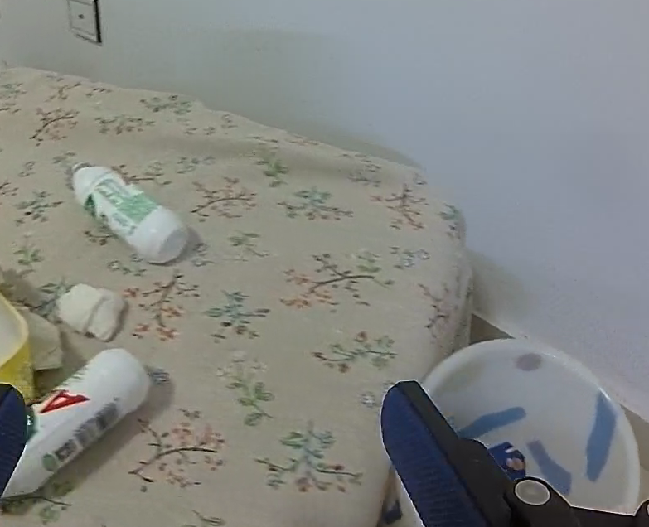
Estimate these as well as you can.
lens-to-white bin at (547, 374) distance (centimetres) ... 37
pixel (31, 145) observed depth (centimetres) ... 42
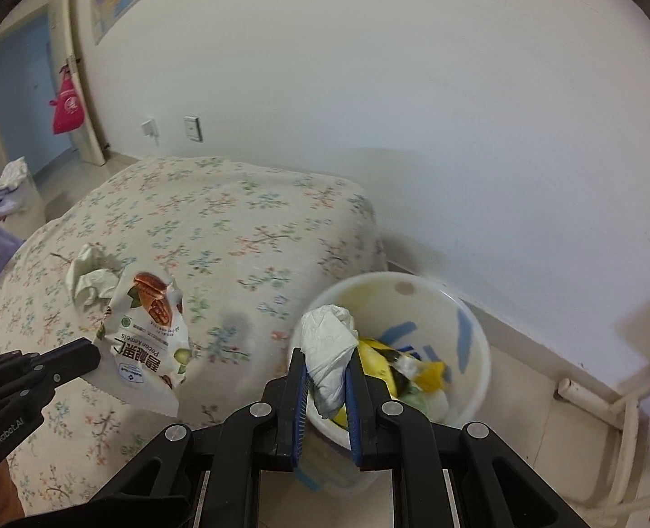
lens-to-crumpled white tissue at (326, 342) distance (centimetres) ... 11
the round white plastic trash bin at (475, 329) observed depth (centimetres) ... 24
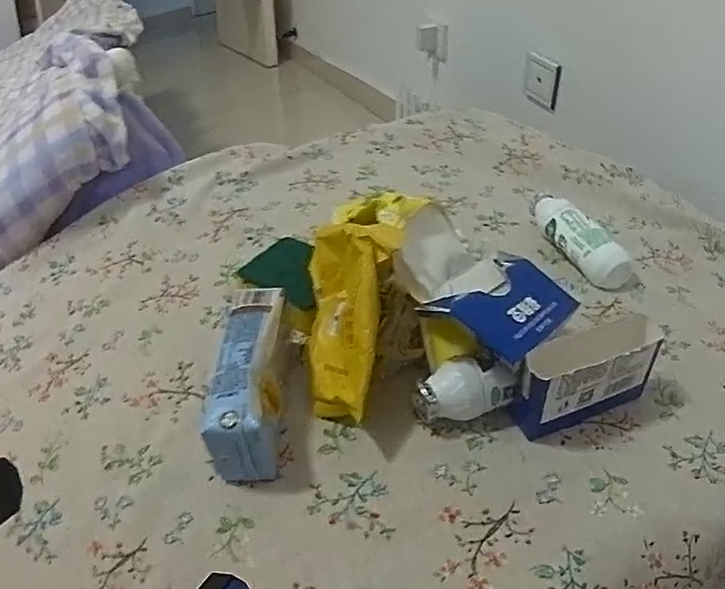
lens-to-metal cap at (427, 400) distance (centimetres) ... 33
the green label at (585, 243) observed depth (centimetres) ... 45
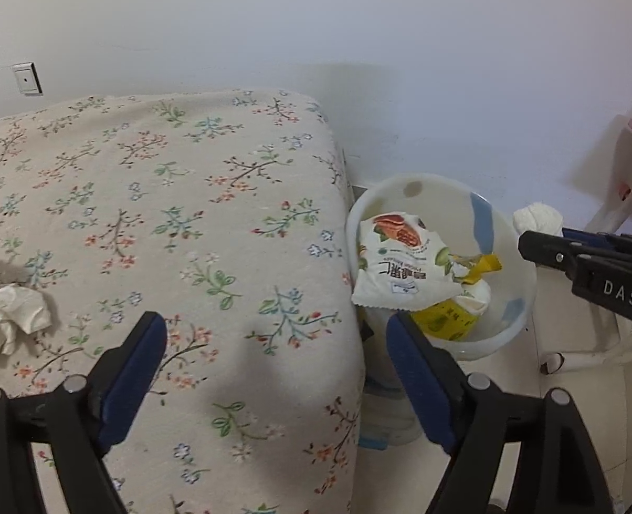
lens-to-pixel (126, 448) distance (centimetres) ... 13
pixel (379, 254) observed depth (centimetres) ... 24
